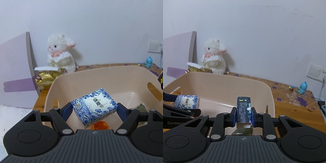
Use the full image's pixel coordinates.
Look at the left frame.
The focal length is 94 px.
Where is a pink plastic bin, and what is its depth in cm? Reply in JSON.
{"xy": [82, 77], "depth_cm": 28.9}
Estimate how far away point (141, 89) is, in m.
0.313
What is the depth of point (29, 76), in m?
0.486
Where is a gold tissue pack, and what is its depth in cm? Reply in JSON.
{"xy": [48, 79], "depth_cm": 38.5}
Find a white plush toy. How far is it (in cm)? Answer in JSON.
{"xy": [61, 53], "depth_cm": 42.5}
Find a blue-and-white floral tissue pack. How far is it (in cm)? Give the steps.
Location: (94, 106)
Edges: (88, 93), (102, 119)
Apparent size = sqrt((102 - 88)^2 + (119 - 93)^2) = 30 px
Physical size ≈ 4.7 cm
Distance from the camera = focal length * physical size / apparent size = 94 * 4.7 / 30 = 14.7 cm
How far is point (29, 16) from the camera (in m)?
0.362
